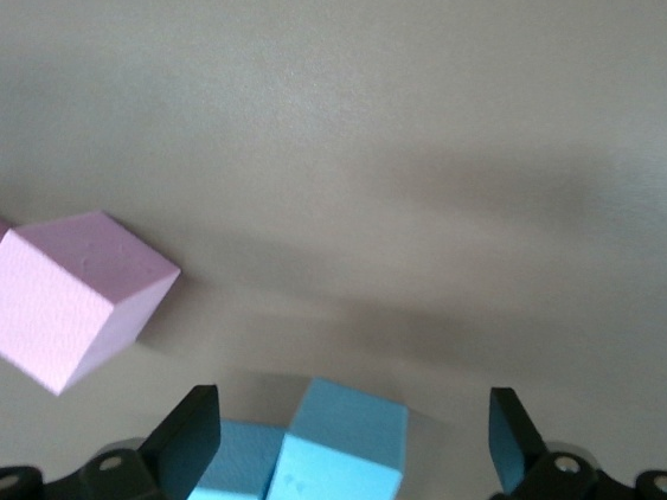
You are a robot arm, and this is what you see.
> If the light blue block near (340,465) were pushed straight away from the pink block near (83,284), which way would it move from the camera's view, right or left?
right
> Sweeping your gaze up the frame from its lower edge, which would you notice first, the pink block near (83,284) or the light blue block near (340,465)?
the light blue block
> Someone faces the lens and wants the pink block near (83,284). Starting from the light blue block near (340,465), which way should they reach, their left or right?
right
